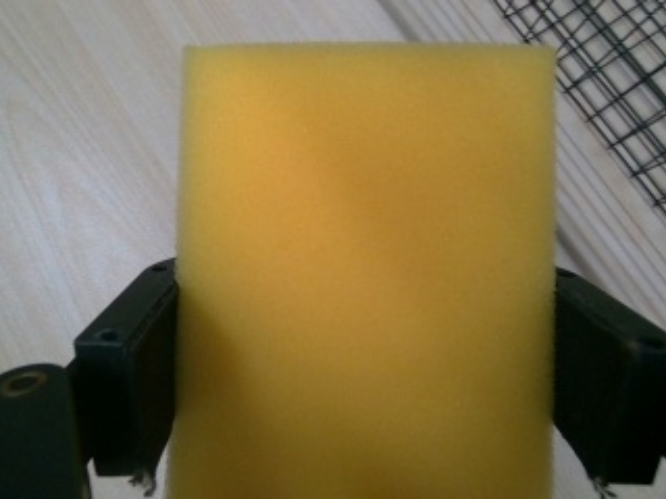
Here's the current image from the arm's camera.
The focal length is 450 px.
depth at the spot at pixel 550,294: 3.2 inches
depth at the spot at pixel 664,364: 2.5 inches
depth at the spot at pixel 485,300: 3.0 inches
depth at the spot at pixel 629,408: 2.6 inches
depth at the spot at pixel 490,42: 7.2 inches
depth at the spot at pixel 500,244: 3.0 inches
